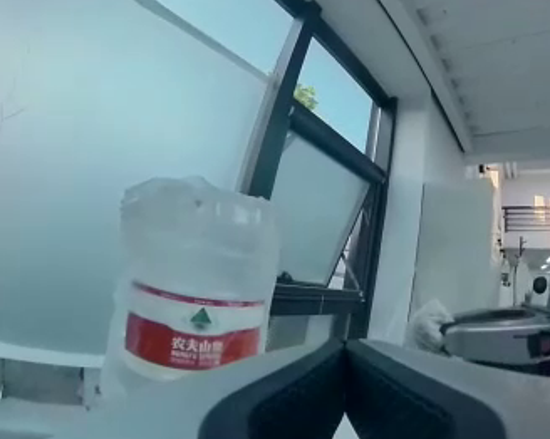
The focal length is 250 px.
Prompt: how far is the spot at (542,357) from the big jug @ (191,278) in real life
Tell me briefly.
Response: The distance is about 38.2 centimeters.

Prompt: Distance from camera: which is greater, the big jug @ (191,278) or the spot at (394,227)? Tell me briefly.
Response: The spot at (394,227) sits farther back.

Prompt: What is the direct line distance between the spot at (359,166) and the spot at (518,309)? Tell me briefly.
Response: 135.3 centimeters or so.

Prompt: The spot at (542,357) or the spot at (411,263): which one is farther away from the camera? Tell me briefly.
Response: The spot at (411,263) is the farther one.

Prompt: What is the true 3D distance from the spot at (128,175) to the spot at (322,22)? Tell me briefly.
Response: ~133.9 centimeters

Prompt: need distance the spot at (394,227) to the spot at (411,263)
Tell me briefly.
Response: Roughly 26.9 centimeters in a straight line.

